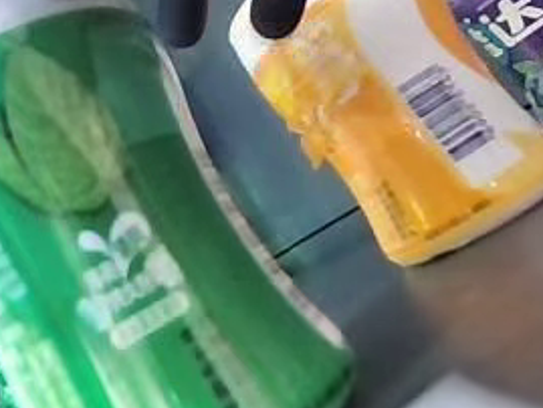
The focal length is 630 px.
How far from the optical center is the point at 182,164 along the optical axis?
0.088m

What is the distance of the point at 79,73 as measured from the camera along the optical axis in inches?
3.22

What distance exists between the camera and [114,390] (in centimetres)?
8.1

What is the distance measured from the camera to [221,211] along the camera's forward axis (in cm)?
9.0

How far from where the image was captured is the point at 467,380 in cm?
9.0

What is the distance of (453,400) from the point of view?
0.284 feet

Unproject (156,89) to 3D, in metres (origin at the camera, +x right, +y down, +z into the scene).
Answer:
(-0.016, -0.016, 0.089)

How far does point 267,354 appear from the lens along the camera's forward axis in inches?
3.33

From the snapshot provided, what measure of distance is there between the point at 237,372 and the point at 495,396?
2.9 centimetres

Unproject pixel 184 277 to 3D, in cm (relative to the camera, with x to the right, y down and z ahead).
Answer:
(-1.1, 1.0, 8.3)

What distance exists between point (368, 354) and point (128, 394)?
0.171 ft

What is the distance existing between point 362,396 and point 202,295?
0.106 feet

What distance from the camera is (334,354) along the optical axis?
0.299 ft

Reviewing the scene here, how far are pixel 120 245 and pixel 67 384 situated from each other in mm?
19

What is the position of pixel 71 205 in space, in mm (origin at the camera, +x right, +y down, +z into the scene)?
(-26, 0, 80)

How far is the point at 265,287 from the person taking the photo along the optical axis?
0.089m

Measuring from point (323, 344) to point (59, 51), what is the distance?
0.174ft
